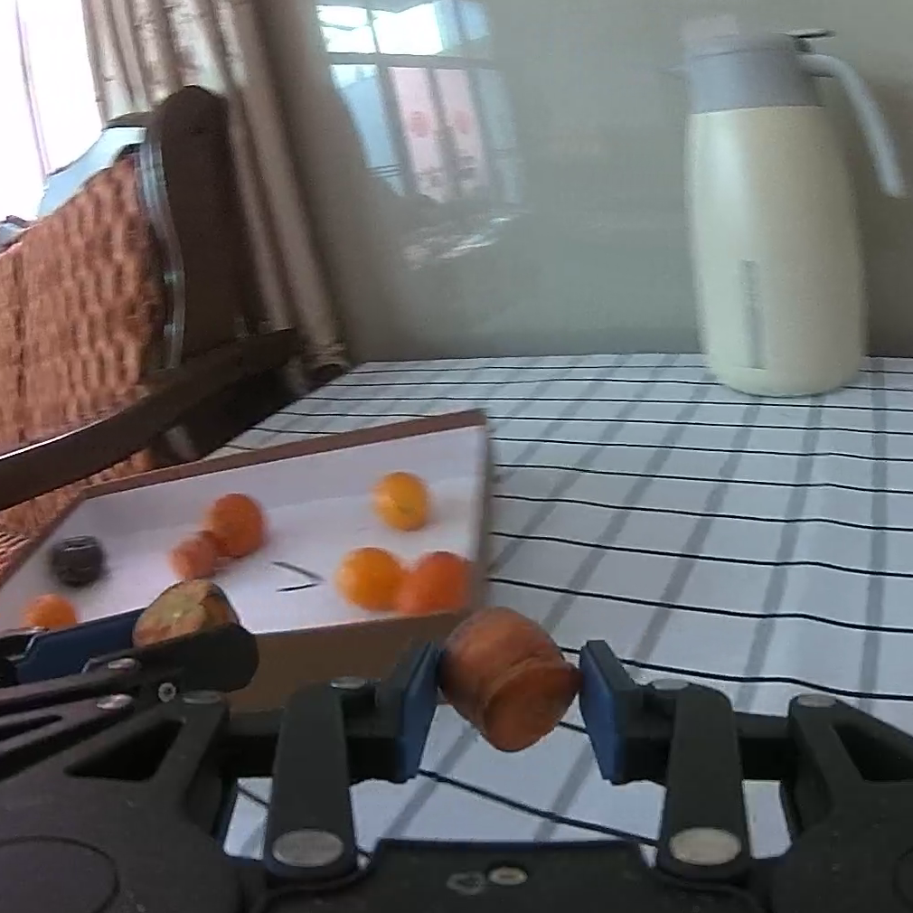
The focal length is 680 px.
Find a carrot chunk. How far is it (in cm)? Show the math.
Pixel: (510, 679)
Edge pixels: (465, 718), (548, 634)
Apparent span = sqrt((548 - 465)^2 + (718 - 634)^2) = 118 px
True span ≈ 2.4 cm
Distance = focal length * true span / apparent span = 680 * 2.4 / 118 = 13.8 cm
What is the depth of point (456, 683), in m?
0.133
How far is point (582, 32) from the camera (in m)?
0.519
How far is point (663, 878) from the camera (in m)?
0.053
